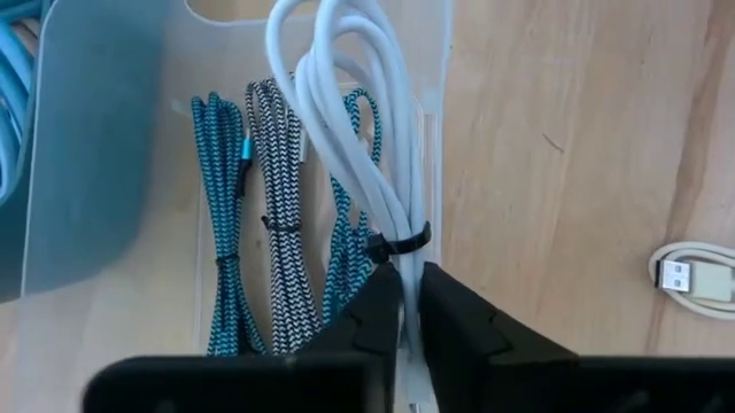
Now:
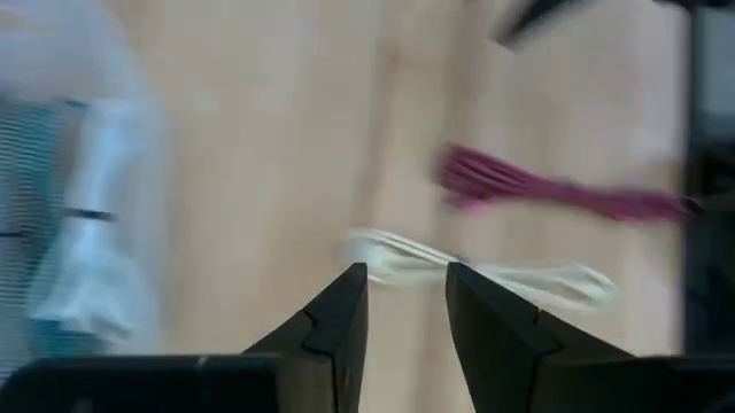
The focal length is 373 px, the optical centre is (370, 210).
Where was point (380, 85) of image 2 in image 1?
[705, 40]
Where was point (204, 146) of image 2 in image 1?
[469, 132]
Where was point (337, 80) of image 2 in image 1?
[637, 40]
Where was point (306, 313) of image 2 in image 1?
on the gripper
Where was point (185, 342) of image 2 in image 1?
hidden
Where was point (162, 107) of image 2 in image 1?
[421, 89]
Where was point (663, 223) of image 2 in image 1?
out of view
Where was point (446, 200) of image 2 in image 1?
out of view
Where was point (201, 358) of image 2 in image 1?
on the gripper
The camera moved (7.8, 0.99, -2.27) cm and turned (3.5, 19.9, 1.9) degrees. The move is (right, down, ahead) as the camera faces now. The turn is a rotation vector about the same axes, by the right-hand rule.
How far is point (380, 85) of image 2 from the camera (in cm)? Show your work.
Same point in image 1: (705, 40)
Lens distortion: small
Corrected for the turn = (705, 40) rotated by (-3.5, -19.9, -1.9) degrees = (513, 90)
Disparity in x = 513 - 380 = 133 px
Pixels from centre = 513 - 370 = 143 px
Depth = (focal length · move right - pixels from centre · move ahead) / disparity = (373 · 7.8 - 143 · (-2.27)) / 133 = (2909.4 - (-324.61)) / 133 = 3234.01 / 133 = 24.3 cm
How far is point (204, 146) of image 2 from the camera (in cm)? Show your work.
Same point in image 1: (469, 132)
Lens distortion: small
Corrected for the turn = (469, 132) rotated by (-3.5, -19.9, -1.9) degrees = (335, 157)
Disparity in x = 335 - 204 = 131 px
Pixels from centre = 335 - 370 = -35 px
Depth = (focal length · move right - pixels from centre · move ahead) / disparity = (373 · 7.8 - (-35) · (-2.27)) / 131 = (2909.4 - 79.45) / 131 = 2829.95 / 131 = 21.6 cm
